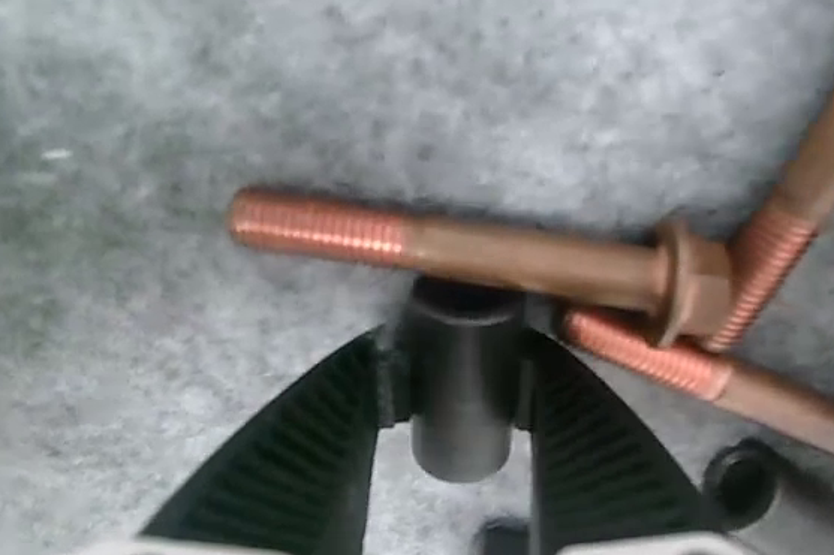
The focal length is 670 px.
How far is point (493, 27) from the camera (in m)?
0.095
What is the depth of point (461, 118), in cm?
10.1
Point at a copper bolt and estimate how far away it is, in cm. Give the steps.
Location: (677, 280)
Endpoints: (312, 197), (730, 298)
Span in the image = sqrt((730 - 312)^2 + (298 - 197)^2) = 430 px
Physical span ≈ 6.9 cm
Distance from the camera = focal length * physical span / span in the image = 670 * 6.9 / 430 = 10.8 cm
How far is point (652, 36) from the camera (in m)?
0.095
